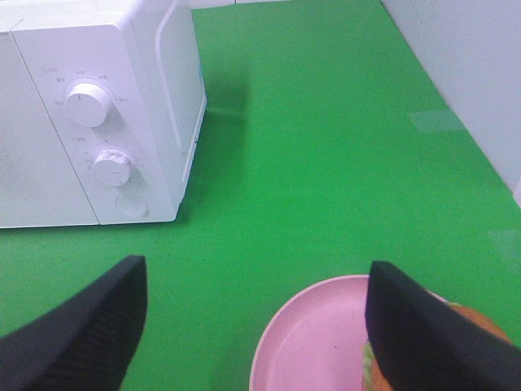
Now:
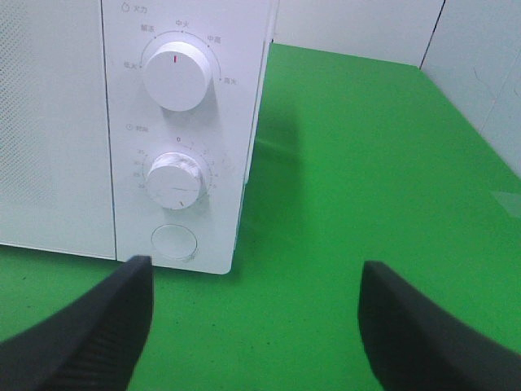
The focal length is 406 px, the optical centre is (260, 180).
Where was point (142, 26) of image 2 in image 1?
[57, 79]
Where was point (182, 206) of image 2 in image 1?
[121, 183]
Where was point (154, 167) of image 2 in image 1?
[95, 162]
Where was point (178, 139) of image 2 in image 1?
[106, 141]
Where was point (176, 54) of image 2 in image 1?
[79, 95]
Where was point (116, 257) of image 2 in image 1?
[98, 222]
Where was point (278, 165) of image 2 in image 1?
[226, 128]
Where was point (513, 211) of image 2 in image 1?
[422, 127]
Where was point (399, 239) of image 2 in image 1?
[315, 171]
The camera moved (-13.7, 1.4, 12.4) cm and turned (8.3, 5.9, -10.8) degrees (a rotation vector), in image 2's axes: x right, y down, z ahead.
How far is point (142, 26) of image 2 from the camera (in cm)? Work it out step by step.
Match in image 1: (57, 79)
Lens distortion: small
Without the rotation = (57, 79) rotated by (-8.3, -5.9, 10.8) degrees = (28, 95)
Parallax in x = 28 − 142 = -114 px
Pixels from centre = 28 − 260 = -232 px
Depth = (focal length × move right − pixels from centre × move ahead) ÷ parallax = (406 × (-13.7) − (-232) × 12.4) ÷ (-114) = (-5562.2 − (-2876.8)) ÷ (-114) = -2685.4 ÷ (-114) = 23.6 cm
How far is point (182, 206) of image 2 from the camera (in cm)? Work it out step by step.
Match in image 1: (121, 183)
Lens distortion: small
Without the rotation = (121, 183) rotated by (-8.3, -5.9, 10.8) degrees = (68, 212)
Parallax in x = 68 − 182 = -114 px
Pixels from centre = 68 − 260 = -192 px
Depth = (focal length × move right − pixels from centre × move ahead) ÷ parallax = (406 × (-13.7) − (-192) × 12.4) ÷ (-114) = (-5562.2 − (-2380.8)) ÷ (-114) = -3181.4 ÷ (-114) = 27.9 cm
